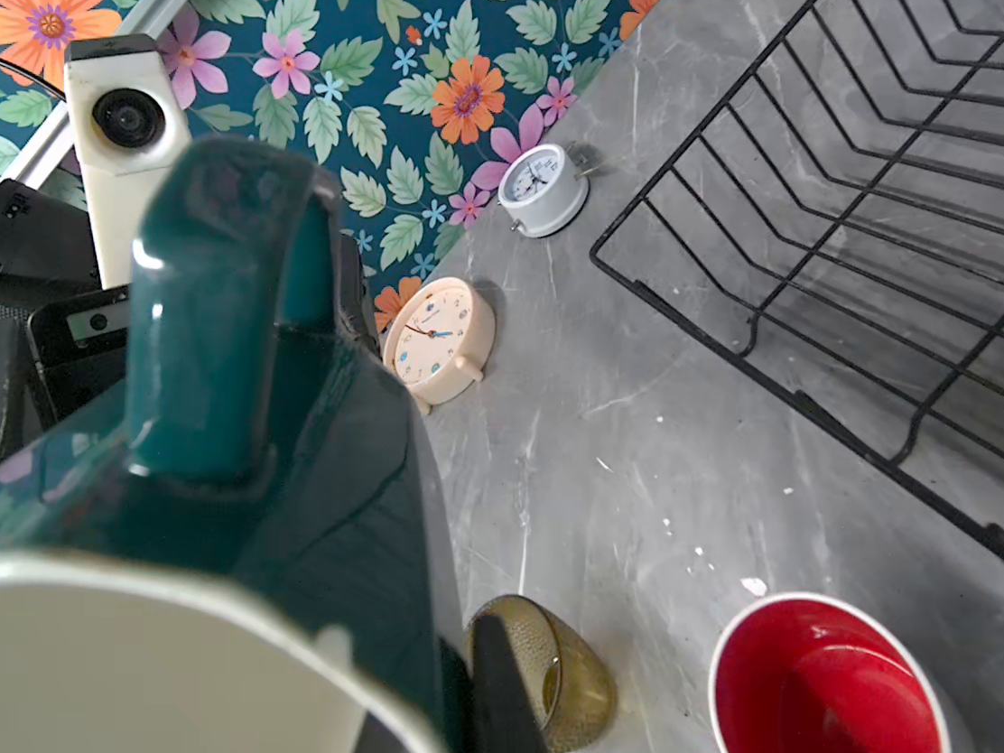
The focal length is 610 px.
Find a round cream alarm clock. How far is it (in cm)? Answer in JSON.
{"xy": [442, 329], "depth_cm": 62.1}
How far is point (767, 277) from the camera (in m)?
0.443
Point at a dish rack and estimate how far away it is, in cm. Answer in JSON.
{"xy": [954, 223], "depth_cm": 37.4}
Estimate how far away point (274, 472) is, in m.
0.078
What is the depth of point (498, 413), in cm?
55.1
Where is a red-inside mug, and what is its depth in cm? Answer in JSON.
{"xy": [846, 750], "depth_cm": 28.3}
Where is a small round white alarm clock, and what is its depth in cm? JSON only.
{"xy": [544, 190], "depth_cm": 59.9}
